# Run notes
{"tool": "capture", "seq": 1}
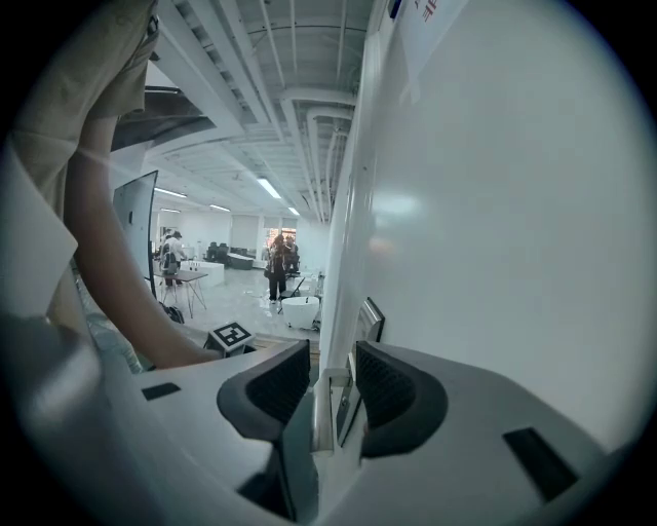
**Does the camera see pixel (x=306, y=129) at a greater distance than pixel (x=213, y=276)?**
No

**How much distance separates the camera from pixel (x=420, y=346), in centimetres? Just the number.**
10.0

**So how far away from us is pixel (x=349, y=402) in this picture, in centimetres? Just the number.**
20.2

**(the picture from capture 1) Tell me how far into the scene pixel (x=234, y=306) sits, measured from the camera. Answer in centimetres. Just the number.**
292.0

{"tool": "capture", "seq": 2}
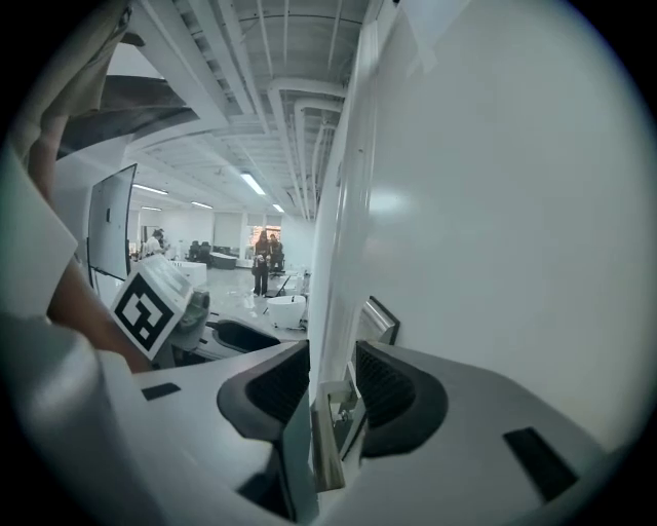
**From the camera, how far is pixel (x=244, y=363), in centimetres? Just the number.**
6.7

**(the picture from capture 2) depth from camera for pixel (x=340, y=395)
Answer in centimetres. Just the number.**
17.7

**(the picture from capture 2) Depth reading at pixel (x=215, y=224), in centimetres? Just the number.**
363.0

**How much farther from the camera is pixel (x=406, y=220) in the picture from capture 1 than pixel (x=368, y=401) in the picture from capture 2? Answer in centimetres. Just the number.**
5.9

